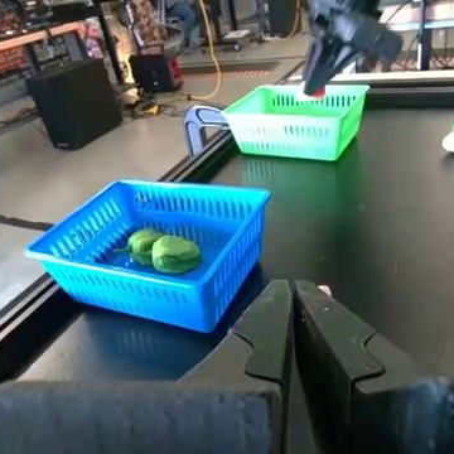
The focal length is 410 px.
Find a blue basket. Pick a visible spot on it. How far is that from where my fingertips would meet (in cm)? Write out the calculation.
Where the fingertips would meet: pixel (295, 301), depth ≈ 11.0 cm
Blue basket: pixel (213, 215), depth ≈ 34.1 cm
Forward = object depth - fingertip depth = 34.1 - 11.0 = 23.1 cm
Right of the fingertips ≈ -4.6 cm
Down from the fingertips ≈ -3.2 cm
Distance = √(forward² + right² + down²) = √(23.1² + (-4.6)² + (-3.2)²) = 23.8 cm
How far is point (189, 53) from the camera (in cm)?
545.5
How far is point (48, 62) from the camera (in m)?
3.538
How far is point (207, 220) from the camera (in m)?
0.344
